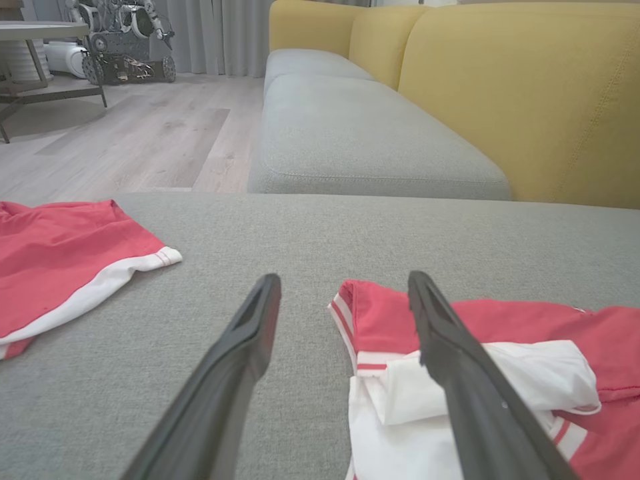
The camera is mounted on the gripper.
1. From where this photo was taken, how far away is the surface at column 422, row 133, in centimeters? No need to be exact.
79 centimeters
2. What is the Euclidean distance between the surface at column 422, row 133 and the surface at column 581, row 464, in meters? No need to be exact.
0.75 meters
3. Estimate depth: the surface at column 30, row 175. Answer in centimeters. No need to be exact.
130 centimeters
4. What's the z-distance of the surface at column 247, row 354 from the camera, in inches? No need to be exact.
3 inches
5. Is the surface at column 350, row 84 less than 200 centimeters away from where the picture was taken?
yep
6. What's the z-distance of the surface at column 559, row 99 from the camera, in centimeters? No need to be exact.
62 centimeters
